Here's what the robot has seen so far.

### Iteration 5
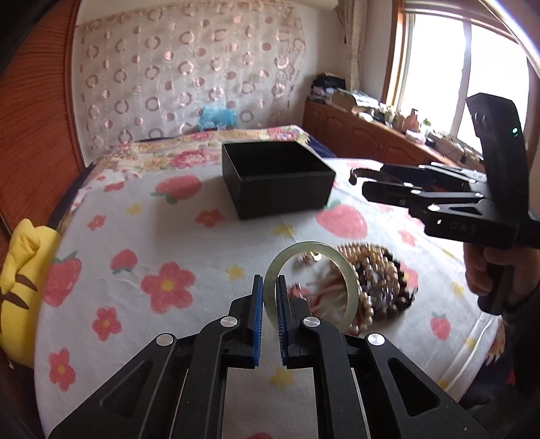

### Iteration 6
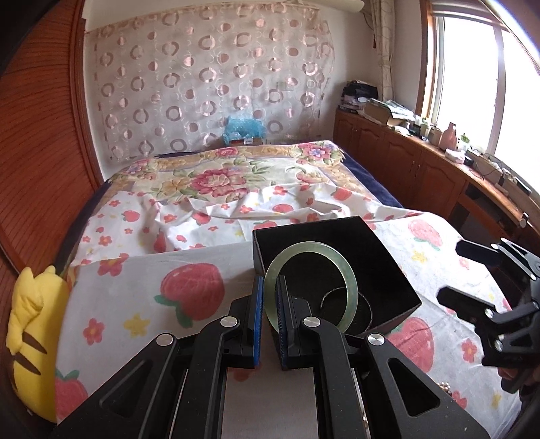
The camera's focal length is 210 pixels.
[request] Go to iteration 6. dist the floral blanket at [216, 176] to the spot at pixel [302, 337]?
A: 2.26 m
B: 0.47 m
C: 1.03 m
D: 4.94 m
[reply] C
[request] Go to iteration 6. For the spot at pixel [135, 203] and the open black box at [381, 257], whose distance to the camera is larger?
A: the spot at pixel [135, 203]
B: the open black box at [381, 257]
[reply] A
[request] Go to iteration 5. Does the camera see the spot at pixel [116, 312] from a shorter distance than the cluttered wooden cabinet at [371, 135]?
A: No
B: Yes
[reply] B
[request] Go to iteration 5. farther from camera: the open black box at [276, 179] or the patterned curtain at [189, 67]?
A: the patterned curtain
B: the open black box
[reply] A
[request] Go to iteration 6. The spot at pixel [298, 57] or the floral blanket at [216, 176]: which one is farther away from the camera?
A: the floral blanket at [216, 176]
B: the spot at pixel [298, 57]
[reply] B
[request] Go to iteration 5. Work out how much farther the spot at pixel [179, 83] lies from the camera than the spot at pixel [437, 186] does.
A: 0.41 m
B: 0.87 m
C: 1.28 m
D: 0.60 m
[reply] C
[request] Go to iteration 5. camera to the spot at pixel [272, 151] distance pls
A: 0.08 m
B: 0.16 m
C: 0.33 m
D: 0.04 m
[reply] C
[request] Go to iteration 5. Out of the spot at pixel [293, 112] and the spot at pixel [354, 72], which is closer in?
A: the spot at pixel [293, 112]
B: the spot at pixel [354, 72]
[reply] B
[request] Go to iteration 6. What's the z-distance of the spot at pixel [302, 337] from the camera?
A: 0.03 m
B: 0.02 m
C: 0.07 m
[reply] C
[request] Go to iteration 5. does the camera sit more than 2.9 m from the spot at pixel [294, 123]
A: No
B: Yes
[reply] A
